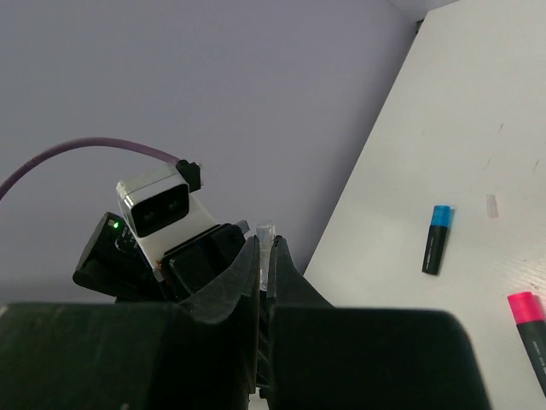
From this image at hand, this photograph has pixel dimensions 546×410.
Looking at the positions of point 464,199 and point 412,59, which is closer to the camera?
point 464,199

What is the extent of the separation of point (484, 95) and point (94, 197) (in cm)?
69.4

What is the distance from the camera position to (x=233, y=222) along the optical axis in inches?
29.02

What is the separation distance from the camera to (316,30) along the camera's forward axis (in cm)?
71.3

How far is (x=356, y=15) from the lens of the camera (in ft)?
2.416

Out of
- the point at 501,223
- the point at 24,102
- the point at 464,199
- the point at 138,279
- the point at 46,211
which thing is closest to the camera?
the point at 138,279

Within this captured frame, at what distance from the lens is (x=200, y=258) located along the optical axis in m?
0.232

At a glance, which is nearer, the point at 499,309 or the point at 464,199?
the point at 499,309

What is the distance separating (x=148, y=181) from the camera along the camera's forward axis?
0.220 metres

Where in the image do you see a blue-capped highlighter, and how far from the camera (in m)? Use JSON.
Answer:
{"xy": [437, 240], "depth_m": 0.495}

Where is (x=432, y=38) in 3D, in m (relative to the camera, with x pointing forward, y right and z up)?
(0.688, 0.314, 0.339)

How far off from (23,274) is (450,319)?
75.0cm

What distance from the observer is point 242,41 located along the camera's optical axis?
0.665 meters

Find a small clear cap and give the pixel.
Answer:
(266, 233)

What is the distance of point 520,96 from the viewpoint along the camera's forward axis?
475 mm

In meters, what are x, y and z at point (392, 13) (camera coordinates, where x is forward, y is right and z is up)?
(0.766, 0.259, 0.437)

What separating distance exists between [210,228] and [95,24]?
20.45 inches

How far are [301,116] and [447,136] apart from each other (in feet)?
1.004

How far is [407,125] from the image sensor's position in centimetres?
65.9
